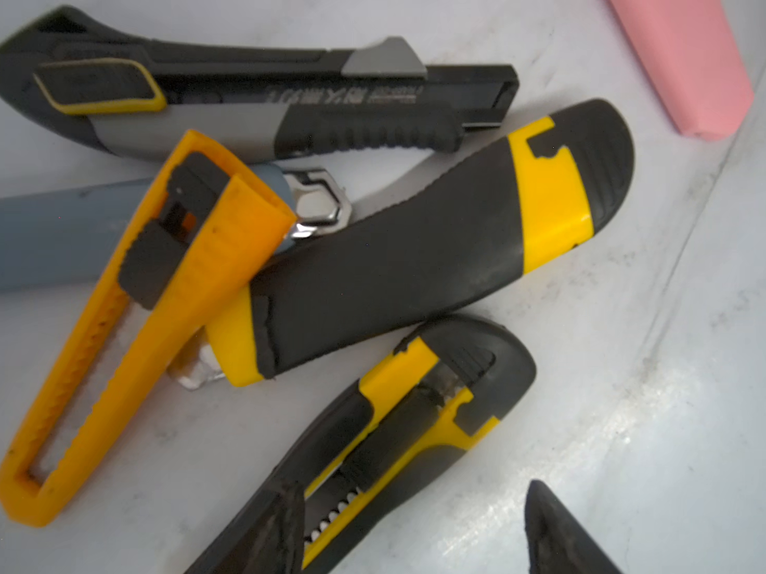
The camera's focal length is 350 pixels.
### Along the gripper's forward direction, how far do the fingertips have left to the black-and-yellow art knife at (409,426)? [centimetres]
~1.8 cm

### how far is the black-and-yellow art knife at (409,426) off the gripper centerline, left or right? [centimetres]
0.2 cm left

